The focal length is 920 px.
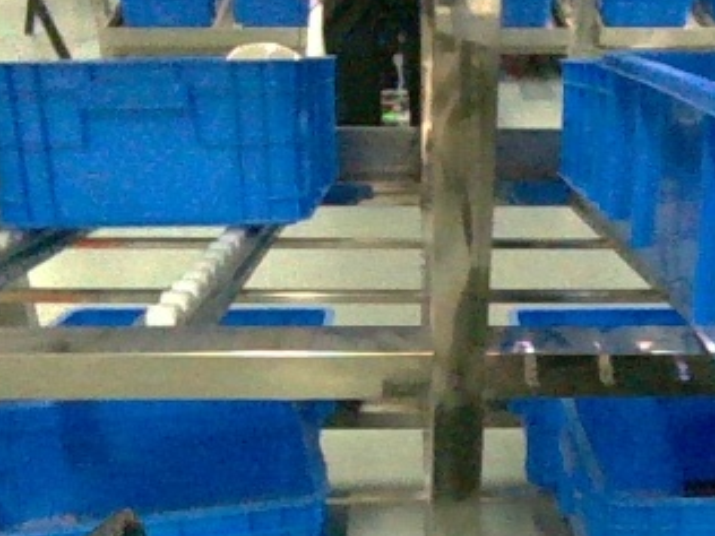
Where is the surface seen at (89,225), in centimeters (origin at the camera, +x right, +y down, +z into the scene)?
(-26.6, -4.2, 95.7)

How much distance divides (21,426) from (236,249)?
15.25 inches

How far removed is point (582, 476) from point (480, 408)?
33.7 centimetres

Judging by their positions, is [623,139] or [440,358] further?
[623,139]

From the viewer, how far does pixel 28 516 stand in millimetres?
1120

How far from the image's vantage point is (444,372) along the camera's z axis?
636 millimetres

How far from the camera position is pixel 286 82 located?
91.5 centimetres

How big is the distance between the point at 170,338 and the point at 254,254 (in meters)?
0.307

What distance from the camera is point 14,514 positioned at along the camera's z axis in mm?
1117

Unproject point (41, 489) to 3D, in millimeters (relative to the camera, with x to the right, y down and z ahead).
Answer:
(-374, 267, 1118)

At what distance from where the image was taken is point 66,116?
92.4cm

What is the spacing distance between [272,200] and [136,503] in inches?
17.71

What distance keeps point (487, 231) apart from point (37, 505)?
2.516ft

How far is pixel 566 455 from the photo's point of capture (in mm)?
1012

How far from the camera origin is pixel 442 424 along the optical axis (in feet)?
2.165

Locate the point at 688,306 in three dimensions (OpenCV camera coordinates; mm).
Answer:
(237, 27, 633)

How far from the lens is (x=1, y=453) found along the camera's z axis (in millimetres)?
1102

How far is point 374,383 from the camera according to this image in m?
0.643

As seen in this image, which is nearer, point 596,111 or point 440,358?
point 440,358

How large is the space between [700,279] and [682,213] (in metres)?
0.103
